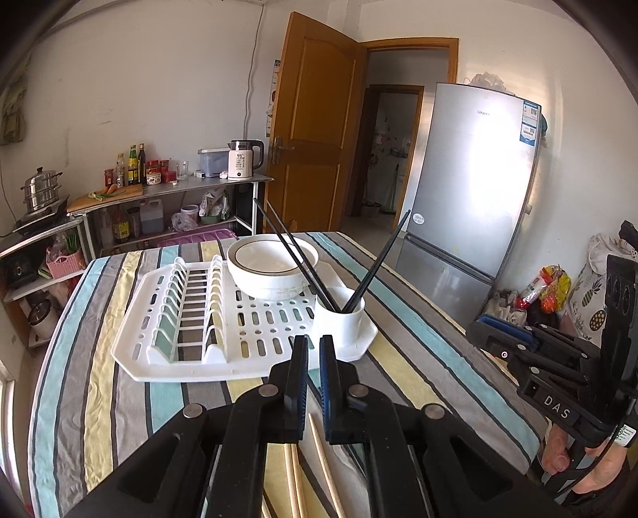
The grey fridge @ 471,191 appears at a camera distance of 79.9 centimetres.
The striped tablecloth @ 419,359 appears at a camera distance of 34.4 centimetres.
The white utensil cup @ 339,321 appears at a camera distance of 31.1 centimetres.
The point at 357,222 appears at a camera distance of 325.9 centimetres.
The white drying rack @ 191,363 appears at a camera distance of 27.1 centimetres.
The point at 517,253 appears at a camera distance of 109.4 centimetres.
